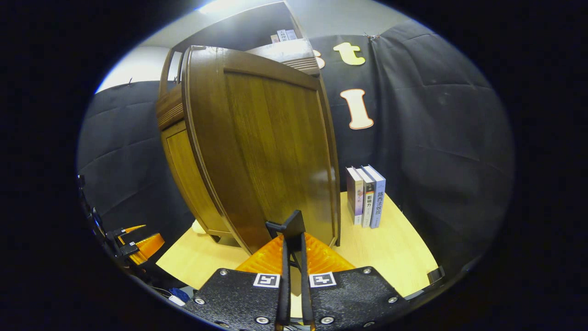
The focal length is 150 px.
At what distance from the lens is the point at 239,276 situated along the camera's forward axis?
5.3 cm

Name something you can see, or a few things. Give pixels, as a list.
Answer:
- light wood table [395,248]

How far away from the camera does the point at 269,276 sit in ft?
0.185
